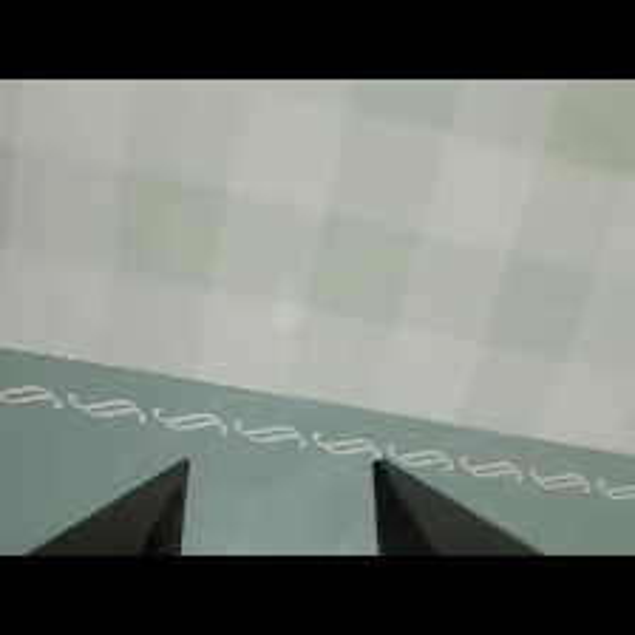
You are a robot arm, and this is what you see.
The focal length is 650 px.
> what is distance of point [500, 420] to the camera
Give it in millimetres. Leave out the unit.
313
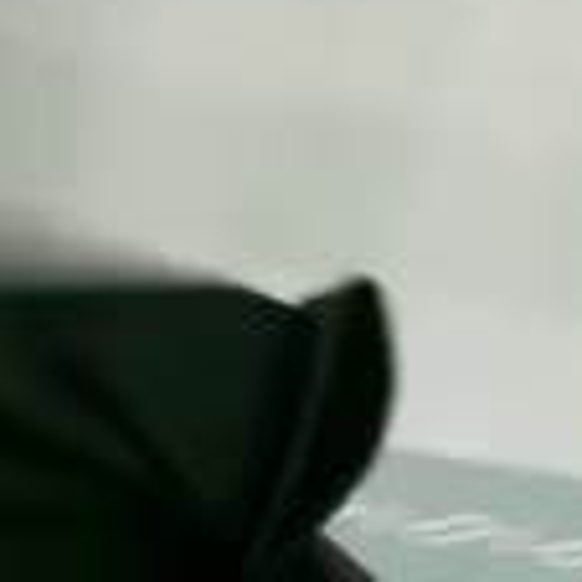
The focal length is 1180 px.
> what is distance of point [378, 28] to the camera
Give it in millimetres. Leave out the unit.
297
